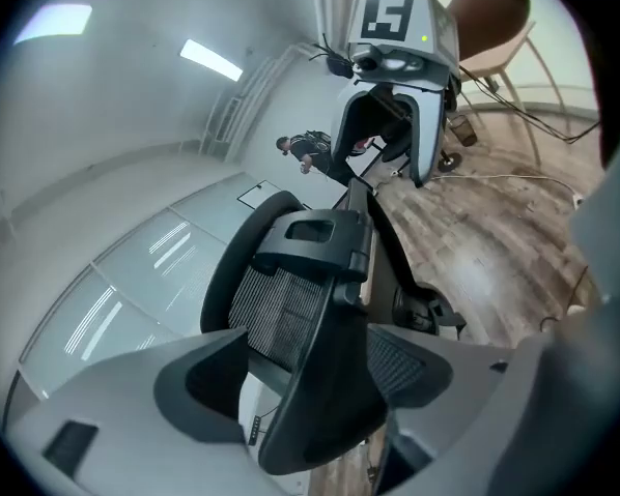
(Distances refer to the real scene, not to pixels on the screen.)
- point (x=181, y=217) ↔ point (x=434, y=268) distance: 2.50 m
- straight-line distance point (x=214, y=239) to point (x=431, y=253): 2.12 m
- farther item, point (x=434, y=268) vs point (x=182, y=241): Point (x=182, y=241)
